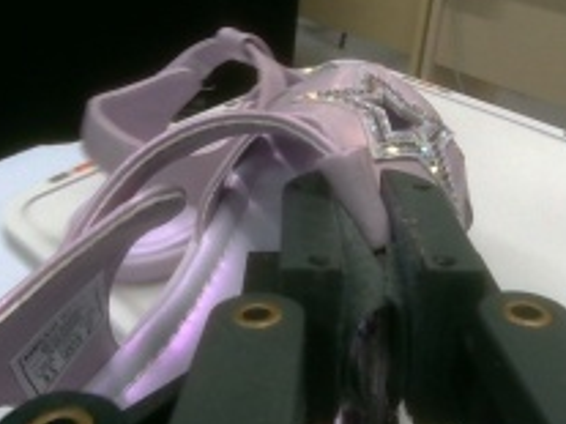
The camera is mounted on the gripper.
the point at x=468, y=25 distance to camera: 157.5 cm
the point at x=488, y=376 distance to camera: 6.9 cm
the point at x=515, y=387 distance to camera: 6.2 cm
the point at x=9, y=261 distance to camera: 48.2 cm
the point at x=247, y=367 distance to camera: 6.5 cm
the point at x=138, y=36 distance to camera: 115.4 cm
